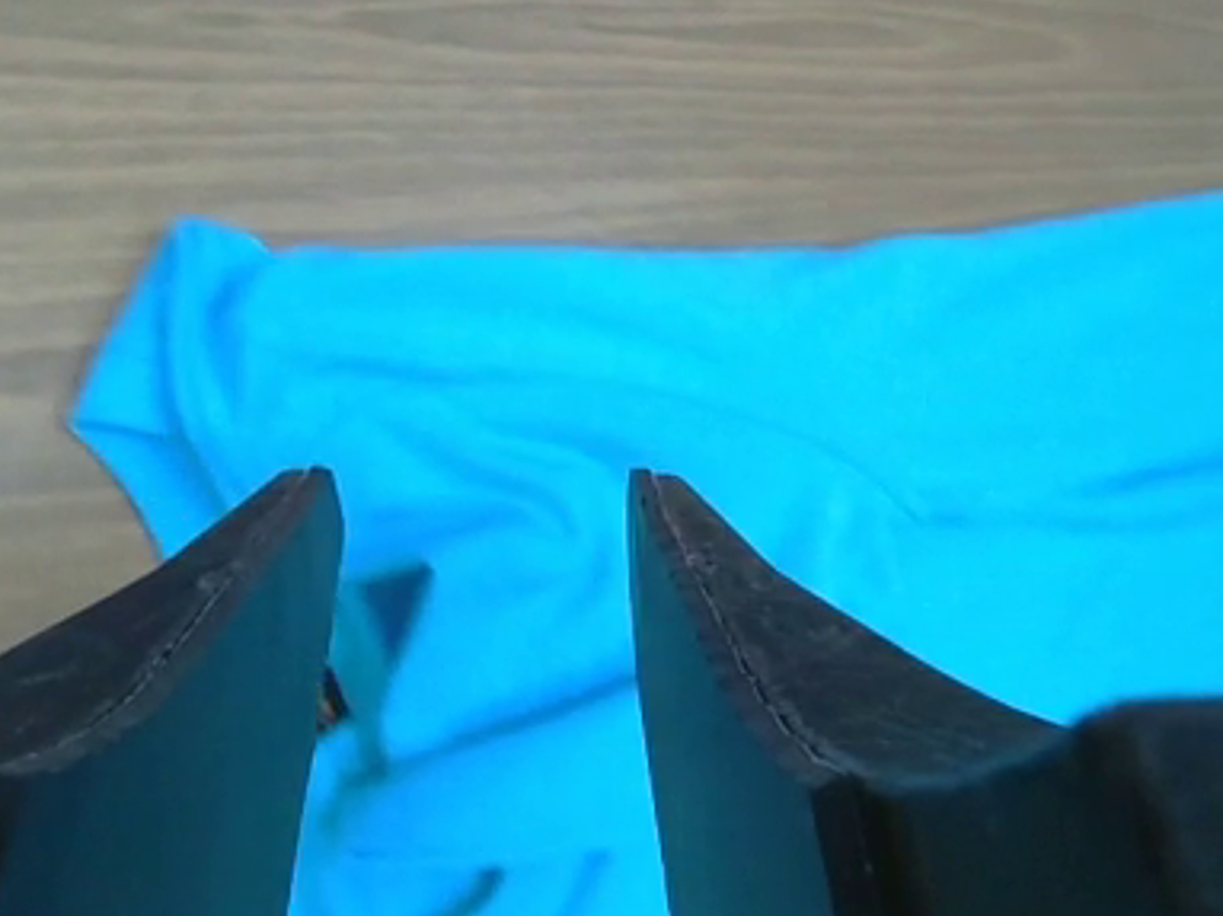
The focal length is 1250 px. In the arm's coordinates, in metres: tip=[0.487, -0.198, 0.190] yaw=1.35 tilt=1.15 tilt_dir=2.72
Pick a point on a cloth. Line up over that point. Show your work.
Cloth: at (1192, 445)
Spot straight below the gripper: (219, 568)
Offset right in the picture ≈ 0.343 m
Offset up in the picture ≈ 0.046 m
Picture right, in the arm's axes = (cos(yaw), sin(yaw)) = (cos(1.35), sin(1.35)) = (0.219, 0.976)
Picture up, in the arm's axes = (-sin(yaw), cos(yaw)) = (-0.976, 0.219)
Move = offset right · picture right + offset up · picture up = 0.343 · (0.219, 0.976) + 0.046 · (-0.976, 0.219) = (0.030, 0.345) m
New position = tip + move = (0.487, -0.198) + (0.030, 0.345) = (0.517, 0.147) m
Distance to move = √(0.030² + 0.345²) = 0.346 m
Lined up to begin with (within 0.02 m)? 0.346 ≥ 0.02, so no
